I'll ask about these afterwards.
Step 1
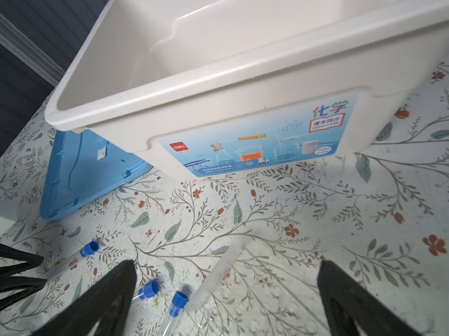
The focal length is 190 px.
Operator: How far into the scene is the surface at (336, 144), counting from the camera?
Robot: 20.5 centimeters or so.
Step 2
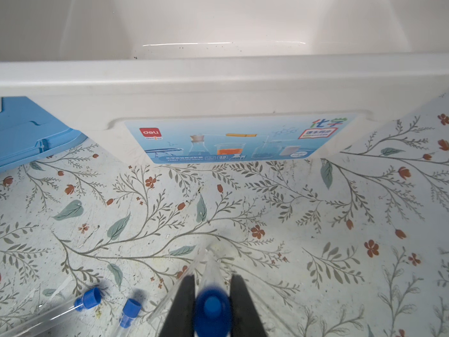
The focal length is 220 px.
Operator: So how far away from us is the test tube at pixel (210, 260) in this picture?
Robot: About 23.5 centimeters.
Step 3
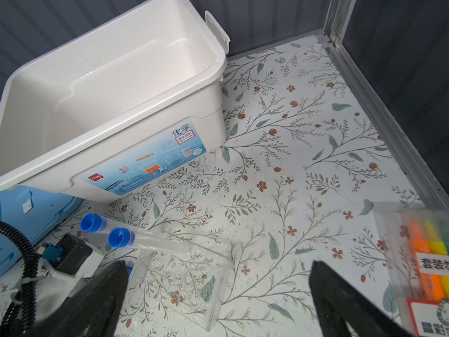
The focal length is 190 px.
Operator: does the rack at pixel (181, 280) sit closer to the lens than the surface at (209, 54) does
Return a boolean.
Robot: False
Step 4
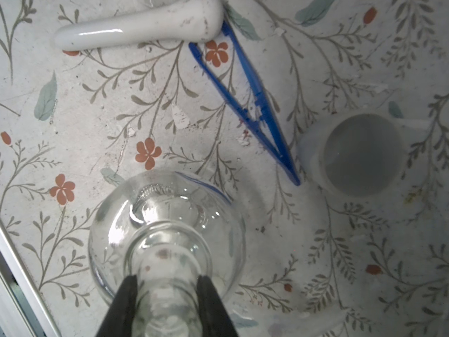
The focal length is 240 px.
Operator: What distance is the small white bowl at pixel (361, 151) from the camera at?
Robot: Around 15.2 centimeters.
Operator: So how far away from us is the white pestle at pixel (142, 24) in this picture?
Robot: It's roughly 12.2 centimeters from the lens.
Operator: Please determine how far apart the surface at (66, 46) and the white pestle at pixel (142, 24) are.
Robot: Close to 4.8 centimeters.
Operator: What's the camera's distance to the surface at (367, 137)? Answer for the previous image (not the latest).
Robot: It's about 32.3 centimeters away.
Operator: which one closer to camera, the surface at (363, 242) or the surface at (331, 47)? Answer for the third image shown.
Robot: Looks like the surface at (363, 242).
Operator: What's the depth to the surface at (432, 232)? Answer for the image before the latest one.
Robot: Estimated at 24.2 centimeters.
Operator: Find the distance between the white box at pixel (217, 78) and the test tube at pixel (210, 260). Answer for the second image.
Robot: My estimate is 18.9 centimeters.
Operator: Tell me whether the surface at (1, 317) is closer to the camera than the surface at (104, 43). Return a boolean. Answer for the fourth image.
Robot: False
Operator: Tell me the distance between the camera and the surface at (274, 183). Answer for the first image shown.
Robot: It's about 25.2 centimeters away.
